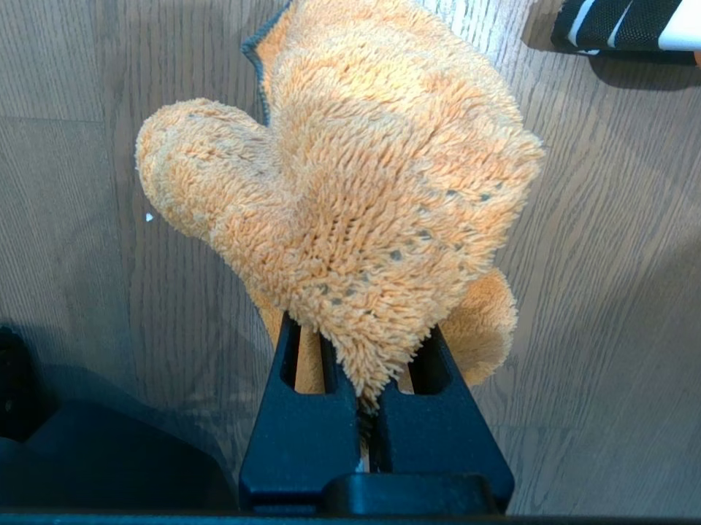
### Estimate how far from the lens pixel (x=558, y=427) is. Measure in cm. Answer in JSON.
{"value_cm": 52.6}

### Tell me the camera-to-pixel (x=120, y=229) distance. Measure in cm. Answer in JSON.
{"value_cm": 41.1}

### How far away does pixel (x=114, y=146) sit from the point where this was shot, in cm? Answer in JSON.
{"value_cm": 38.1}

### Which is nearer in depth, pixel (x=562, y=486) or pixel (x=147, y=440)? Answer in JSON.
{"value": "pixel (x=147, y=440)"}

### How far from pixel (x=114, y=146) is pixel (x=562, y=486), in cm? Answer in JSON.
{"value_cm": 59.6}

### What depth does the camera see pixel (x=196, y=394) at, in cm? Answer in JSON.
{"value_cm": 49.1}

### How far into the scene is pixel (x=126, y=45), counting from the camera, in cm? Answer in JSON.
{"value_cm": 34.9}

